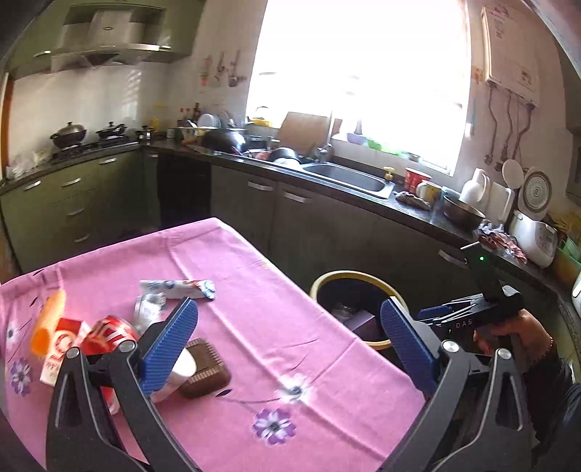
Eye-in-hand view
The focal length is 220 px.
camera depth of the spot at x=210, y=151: 1064 mm.
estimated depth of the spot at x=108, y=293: 287 mm.
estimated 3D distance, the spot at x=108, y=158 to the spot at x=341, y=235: 1643 mm.
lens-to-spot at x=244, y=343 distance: 282 mm.
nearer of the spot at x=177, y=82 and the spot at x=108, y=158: The spot at x=108, y=158.
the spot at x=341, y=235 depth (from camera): 797 mm.
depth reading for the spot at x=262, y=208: 952 mm.
